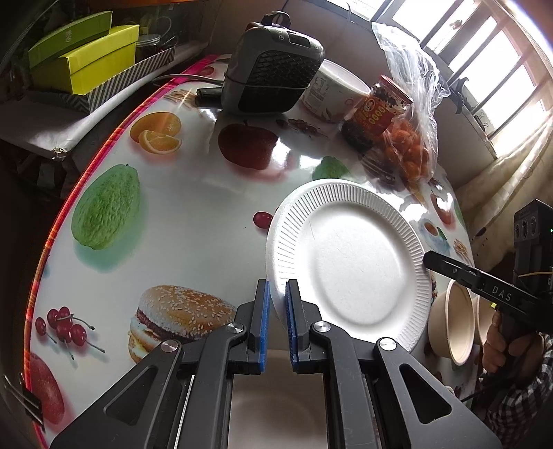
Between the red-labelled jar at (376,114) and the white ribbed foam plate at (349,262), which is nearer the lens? Looks like the white ribbed foam plate.
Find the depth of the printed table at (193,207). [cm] The depth is 18.3 centimetres.
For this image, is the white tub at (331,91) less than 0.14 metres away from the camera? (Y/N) N
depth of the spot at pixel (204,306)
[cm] 15.2 centimetres.
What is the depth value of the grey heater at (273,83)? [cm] 20.8 centimetres from the camera.
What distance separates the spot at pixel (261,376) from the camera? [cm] About 13.6 centimetres.
